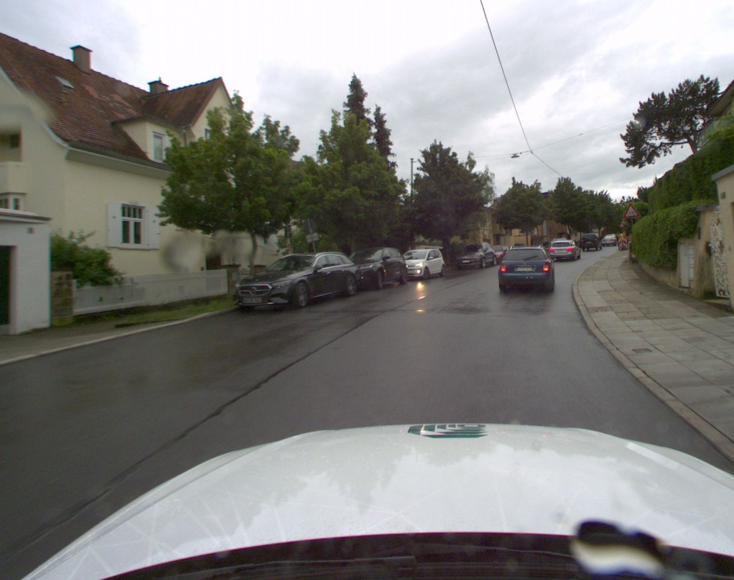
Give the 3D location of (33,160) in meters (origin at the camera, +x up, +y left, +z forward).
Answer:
(4.55, 11.42, 18.29)

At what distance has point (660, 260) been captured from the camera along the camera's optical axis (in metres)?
11.8

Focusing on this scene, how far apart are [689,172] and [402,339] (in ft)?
30.8

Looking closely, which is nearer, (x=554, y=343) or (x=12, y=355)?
(x=554, y=343)

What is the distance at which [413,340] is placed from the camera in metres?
7.77

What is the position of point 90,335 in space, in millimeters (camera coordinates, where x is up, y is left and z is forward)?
(-898, 5792, 11436)

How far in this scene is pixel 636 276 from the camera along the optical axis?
1484cm

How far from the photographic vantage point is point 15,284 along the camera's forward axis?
13368 millimetres

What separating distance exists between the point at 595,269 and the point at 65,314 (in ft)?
63.5

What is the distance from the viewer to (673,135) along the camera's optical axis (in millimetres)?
36883

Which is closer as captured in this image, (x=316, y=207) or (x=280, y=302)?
(x=280, y=302)

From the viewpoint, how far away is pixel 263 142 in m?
15.7

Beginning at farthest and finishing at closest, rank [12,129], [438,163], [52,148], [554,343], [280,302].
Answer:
1. [438,163]
2. [12,129]
3. [52,148]
4. [280,302]
5. [554,343]

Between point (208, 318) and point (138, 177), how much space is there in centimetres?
1048

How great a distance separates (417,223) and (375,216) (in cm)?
815

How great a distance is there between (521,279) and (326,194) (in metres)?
10.3

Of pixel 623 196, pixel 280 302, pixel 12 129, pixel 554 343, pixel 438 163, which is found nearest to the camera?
pixel 554 343

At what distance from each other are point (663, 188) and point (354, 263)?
10.7 m

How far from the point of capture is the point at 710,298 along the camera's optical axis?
896 centimetres

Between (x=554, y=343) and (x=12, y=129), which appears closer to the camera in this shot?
(x=554, y=343)

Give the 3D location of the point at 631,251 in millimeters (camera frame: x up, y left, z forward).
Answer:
(1805, -12902, 21279)

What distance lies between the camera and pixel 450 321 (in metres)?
9.50

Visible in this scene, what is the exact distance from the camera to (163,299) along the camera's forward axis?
17849 mm
